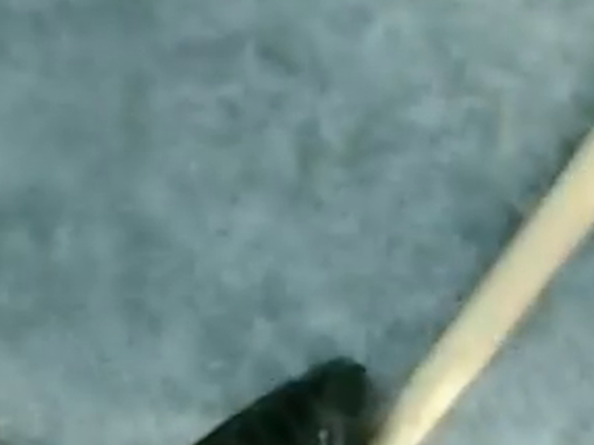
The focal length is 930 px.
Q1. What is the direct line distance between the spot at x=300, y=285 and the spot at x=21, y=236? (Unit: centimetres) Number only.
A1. 3.4

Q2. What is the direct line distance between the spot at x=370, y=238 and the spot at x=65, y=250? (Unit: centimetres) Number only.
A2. 3.8

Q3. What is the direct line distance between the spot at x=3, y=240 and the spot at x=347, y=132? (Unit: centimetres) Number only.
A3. 4.5

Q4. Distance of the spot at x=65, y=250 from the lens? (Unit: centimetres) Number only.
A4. 12.1

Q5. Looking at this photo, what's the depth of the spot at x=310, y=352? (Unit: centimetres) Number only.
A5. 12.4

